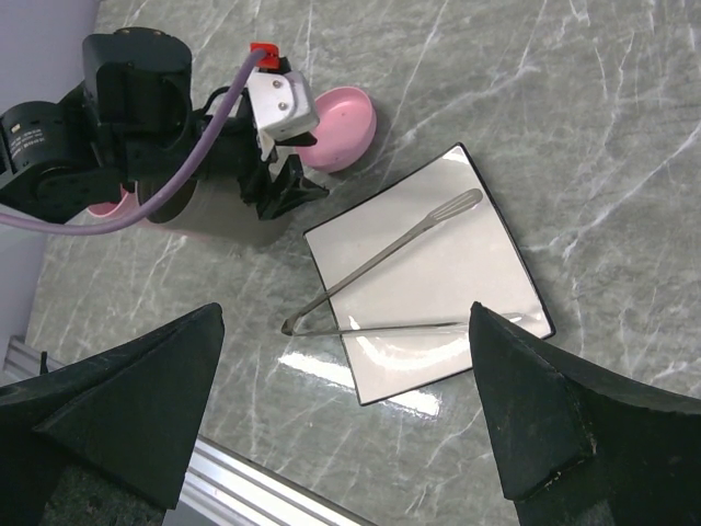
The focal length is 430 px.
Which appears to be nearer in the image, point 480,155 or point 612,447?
point 612,447

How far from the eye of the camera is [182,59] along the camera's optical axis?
1.013 feet

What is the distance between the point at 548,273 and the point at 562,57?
22.1cm

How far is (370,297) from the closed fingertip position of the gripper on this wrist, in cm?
33.5

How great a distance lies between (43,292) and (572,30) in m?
0.97

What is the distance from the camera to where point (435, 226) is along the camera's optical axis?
0.46m

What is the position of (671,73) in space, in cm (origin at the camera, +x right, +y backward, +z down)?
(28.6, -38.8, -17.0)

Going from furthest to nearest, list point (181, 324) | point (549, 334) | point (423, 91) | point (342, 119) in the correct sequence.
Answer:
point (342, 119) > point (423, 91) > point (549, 334) > point (181, 324)

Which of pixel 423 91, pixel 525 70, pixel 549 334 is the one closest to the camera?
pixel 549 334

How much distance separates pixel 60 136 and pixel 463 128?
1.229 ft

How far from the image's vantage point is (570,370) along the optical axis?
0.09m

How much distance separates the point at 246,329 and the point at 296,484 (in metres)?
0.20

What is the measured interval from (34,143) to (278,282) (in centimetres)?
31.2

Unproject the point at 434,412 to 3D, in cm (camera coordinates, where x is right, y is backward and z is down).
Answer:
(7.9, -45.0, 15.9)

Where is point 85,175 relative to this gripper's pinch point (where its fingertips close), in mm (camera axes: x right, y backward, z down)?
(-195, -163, -81)

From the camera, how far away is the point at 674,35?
0.39m

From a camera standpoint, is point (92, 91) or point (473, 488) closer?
point (92, 91)

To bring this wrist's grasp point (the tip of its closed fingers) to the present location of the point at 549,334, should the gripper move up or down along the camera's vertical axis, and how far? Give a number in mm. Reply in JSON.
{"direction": "down", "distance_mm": 49}

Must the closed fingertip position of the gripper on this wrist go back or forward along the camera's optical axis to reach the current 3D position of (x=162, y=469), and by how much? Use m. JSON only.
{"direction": "back", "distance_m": 0.044}

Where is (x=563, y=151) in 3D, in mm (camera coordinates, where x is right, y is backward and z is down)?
(203, -423, -108)

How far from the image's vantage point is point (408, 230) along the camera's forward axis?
18.64 inches

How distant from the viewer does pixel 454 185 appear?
1.482 feet

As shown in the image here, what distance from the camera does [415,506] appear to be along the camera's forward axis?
0.45 m

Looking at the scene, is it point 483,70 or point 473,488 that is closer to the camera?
point 473,488

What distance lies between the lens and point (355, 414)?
49.1 centimetres

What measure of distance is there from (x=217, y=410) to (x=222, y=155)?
37.0 cm

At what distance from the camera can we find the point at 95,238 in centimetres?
76.8
